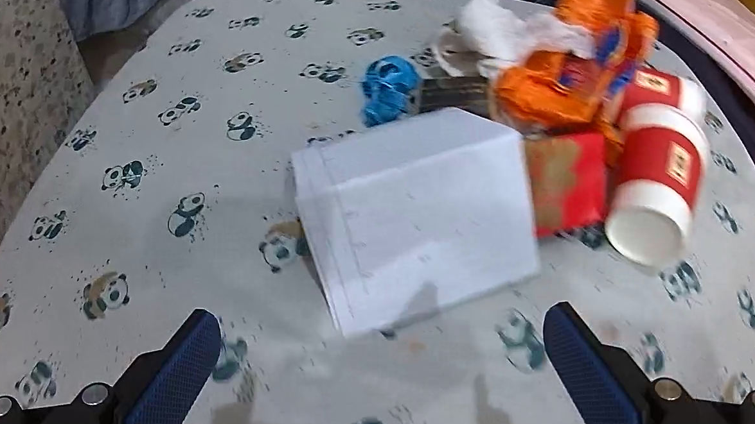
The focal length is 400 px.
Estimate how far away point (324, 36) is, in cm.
35.5
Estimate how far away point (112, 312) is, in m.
0.17
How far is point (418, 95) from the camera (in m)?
0.28
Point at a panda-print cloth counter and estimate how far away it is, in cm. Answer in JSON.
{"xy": [133, 173], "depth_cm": 23.8}
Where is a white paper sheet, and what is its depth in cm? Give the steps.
Pixel: (415, 218)
Edge pixels: (310, 249), (527, 184)
Apparent size = sqrt((527 - 310)**2 + (249 - 184)**2) = 227 px
True size ~ 10.9 cm
Depth = focal length * true size / apparent size = 400 * 10.9 / 227 = 19.2 cm
